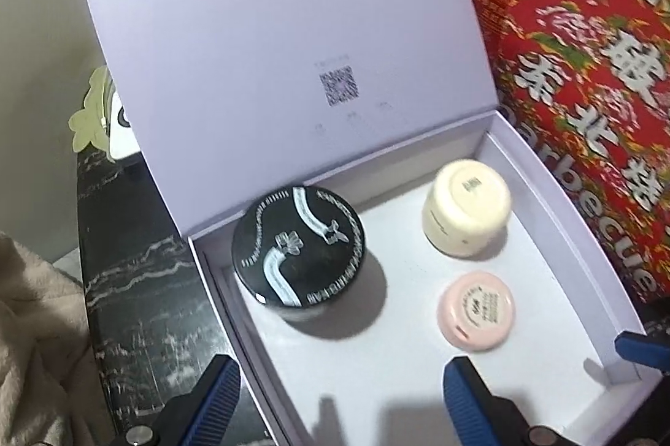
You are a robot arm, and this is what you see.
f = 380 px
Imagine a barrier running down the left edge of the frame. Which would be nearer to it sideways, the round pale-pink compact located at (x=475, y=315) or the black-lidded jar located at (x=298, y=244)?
the black-lidded jar
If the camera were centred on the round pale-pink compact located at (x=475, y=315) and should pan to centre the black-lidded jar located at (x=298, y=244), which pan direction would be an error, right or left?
right
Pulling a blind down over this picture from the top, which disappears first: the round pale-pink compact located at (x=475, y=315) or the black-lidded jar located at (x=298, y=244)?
the black-lidded jar
